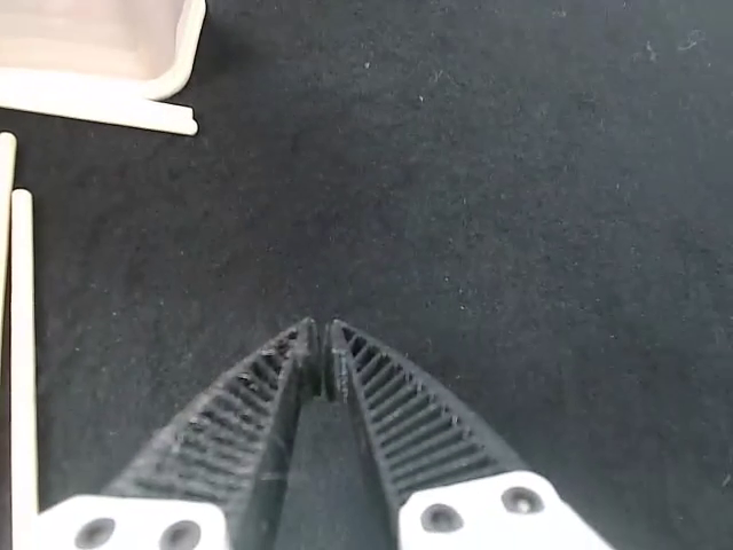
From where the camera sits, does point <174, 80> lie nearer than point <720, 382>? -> Nope.
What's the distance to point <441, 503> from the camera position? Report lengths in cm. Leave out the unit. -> 7.7
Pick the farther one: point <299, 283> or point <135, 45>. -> point <135, 45>
